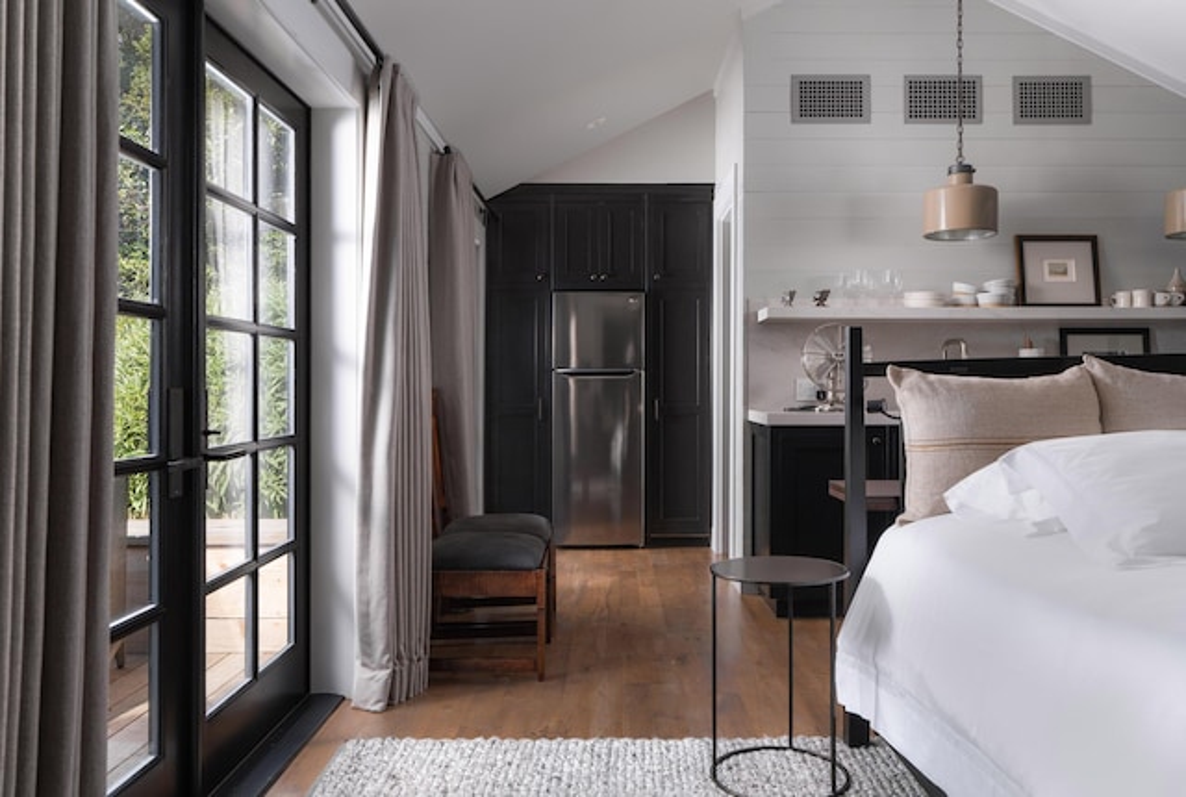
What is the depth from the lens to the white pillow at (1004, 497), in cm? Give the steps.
Edges: (943, 494), (1063, 526)
Physical size parallel to the image plane ≈ 29.5 cm
Size in the image = sqrt((1063 - 943)^2 + (526 - 494)^2) = 124 px
Focal length ≈ 900 px
Distance from the camera = focal length * physical size / size in the image = 900 * 29.5 / 124 = 214.1 cm
